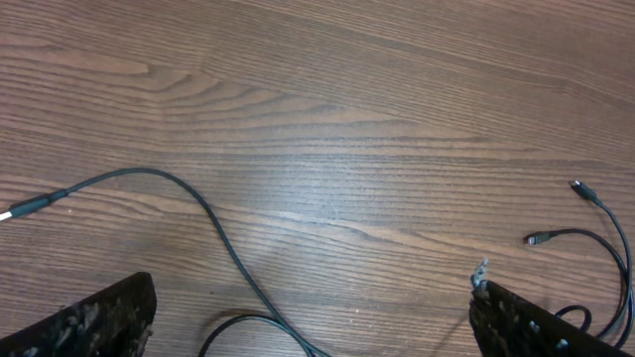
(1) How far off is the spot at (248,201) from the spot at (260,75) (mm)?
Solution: 129 mm.
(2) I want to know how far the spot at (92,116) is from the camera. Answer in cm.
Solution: 29.0 cm.
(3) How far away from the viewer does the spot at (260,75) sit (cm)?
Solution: 32.9 cm.
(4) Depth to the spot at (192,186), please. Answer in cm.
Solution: 29.8 cm.
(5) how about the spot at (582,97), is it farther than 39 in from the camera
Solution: No.
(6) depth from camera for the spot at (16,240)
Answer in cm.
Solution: 26.4 cm.
